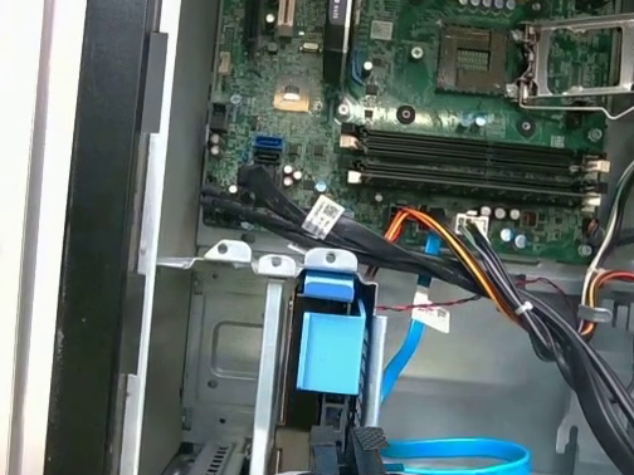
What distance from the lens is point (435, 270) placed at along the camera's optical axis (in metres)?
0.252

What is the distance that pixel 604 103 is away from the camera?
0.300m

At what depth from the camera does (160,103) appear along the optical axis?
15.8cm

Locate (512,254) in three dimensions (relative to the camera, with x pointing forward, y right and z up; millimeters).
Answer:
(312, 122, -11)

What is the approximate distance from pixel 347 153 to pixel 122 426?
0.202 meters

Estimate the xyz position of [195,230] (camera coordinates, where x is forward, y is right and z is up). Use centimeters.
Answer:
(30.7, -7.5, 0.4)

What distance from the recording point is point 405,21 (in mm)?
314

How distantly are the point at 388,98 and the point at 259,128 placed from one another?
0.267 ft

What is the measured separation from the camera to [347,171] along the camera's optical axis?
12.00 inches

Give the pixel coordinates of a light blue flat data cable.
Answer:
(464, 455)

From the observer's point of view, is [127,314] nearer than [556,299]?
Yes

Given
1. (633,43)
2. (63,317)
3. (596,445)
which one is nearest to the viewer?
(63,317)

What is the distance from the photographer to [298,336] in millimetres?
169

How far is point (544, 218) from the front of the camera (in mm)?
308

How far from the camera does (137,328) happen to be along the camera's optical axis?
0.155m

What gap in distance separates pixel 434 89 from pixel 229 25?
0.436ft

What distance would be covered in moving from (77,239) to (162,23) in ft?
0.239

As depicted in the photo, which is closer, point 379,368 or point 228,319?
point 379,368
